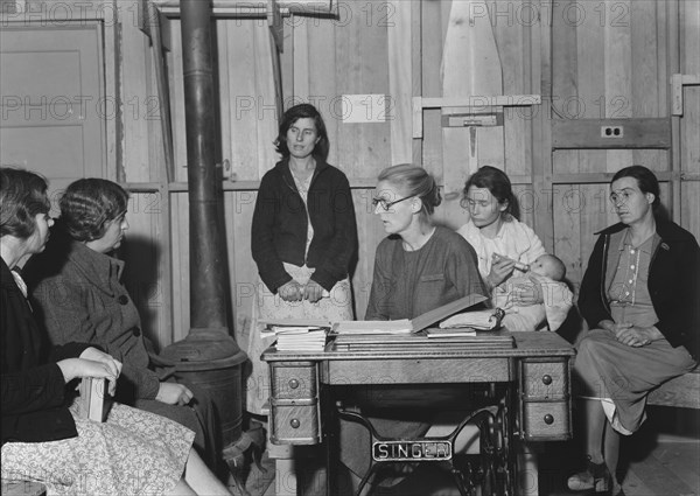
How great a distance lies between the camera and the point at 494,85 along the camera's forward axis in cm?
551

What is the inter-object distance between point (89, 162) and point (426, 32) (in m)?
2.51

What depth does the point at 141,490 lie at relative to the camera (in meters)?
2.86

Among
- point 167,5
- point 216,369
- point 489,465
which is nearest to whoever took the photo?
point 489,465

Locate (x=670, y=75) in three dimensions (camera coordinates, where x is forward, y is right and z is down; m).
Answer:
(5.51, 2.21, -1.19)

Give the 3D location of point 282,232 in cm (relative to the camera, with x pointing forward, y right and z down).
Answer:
(512, -43, -10)

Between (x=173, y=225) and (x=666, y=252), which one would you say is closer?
(x=666, y=252)

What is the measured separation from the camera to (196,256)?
5.03 meters

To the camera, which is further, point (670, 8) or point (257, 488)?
point (670, 8)

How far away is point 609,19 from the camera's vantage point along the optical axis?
18.2ft

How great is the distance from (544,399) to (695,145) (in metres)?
3.23

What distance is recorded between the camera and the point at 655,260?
183 inches

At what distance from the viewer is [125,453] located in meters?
2.88

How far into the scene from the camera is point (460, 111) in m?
5.51

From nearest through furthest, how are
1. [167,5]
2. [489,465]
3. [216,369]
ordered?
[489,465] → [216,369] → [167,5]

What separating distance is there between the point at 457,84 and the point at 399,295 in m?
2.02

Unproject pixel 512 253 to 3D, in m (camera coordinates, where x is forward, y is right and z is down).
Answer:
(4.88, 0.99, 0.04)

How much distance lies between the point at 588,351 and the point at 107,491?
109 inches

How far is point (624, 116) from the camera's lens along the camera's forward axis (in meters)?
5.57

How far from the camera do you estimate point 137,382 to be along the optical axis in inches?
141

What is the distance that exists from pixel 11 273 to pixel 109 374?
51 cm

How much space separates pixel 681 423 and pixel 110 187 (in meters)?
4.15

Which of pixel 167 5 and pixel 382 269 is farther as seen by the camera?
pixel 167 5
